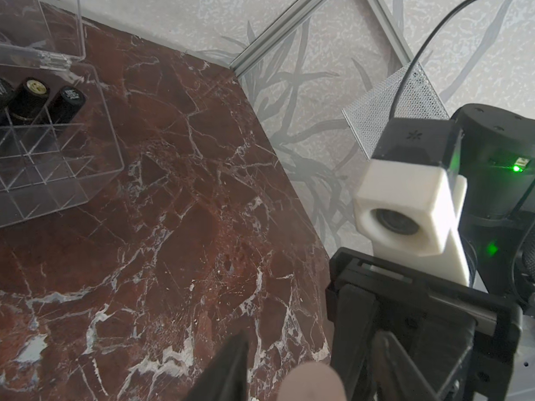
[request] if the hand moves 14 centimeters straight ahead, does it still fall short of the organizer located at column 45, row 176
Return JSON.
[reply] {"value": true}
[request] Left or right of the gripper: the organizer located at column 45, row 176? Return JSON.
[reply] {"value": "left"}
